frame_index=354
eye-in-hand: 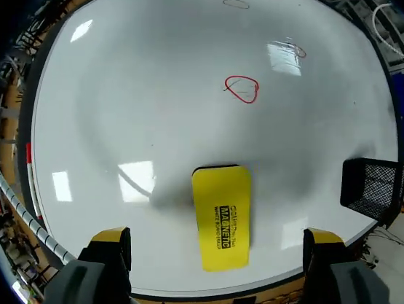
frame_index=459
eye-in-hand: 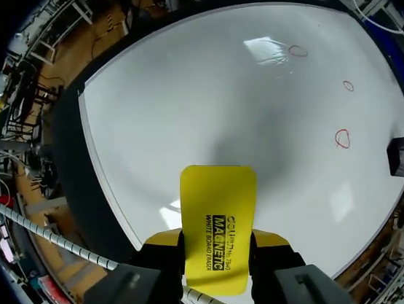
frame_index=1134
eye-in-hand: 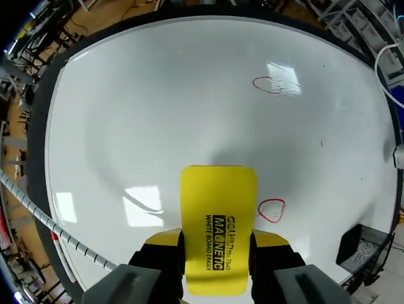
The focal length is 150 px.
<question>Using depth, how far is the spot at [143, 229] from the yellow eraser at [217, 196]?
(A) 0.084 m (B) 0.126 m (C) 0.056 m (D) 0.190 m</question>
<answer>B</answer>
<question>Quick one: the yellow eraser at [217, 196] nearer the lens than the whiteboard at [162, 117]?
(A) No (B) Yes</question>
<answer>B</answer>
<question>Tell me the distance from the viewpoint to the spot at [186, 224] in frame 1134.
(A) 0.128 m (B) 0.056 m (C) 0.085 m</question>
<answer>C</answer>
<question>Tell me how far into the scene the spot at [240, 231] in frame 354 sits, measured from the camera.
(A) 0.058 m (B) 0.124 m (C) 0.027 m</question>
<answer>B</answer>
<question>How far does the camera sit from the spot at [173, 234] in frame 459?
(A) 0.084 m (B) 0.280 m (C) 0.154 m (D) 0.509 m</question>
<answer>A</answer>
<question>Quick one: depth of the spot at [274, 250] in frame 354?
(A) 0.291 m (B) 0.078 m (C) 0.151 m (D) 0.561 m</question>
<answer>C</answer>
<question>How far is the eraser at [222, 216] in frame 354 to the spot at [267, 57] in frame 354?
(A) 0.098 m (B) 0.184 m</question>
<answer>B</answer>
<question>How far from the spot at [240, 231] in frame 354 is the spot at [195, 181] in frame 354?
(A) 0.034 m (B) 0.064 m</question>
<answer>B</answer>
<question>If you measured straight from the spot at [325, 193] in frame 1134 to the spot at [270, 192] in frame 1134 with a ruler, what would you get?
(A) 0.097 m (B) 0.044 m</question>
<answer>A</answer>
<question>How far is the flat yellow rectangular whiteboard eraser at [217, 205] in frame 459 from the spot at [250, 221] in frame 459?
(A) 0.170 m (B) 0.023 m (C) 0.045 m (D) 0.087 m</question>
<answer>B</answer>
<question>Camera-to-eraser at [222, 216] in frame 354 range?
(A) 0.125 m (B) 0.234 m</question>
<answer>A</answer>
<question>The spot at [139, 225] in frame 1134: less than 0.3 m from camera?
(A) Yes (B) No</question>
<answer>A</answer>
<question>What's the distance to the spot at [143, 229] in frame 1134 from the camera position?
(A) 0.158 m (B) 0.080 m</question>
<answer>A</answer>
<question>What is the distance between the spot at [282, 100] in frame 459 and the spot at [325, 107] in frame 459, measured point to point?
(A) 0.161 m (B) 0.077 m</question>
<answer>B</answer>
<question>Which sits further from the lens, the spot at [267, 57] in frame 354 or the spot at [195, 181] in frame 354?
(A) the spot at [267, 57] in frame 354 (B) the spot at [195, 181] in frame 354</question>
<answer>A</answer>
